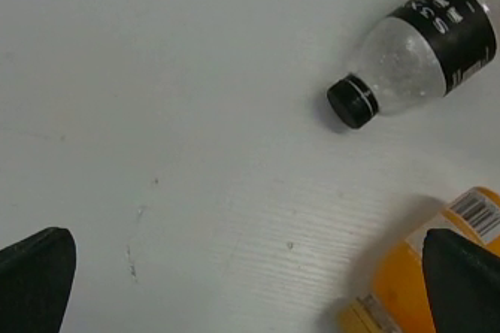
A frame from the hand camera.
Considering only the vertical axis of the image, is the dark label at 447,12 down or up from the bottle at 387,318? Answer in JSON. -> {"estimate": "up"}
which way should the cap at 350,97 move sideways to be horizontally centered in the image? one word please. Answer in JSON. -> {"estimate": "left"}
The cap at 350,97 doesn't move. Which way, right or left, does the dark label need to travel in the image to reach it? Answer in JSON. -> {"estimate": "left"}
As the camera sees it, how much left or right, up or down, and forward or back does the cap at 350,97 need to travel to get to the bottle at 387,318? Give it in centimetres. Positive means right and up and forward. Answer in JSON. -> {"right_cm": 1.6, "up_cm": -12.6, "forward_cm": -3.1}
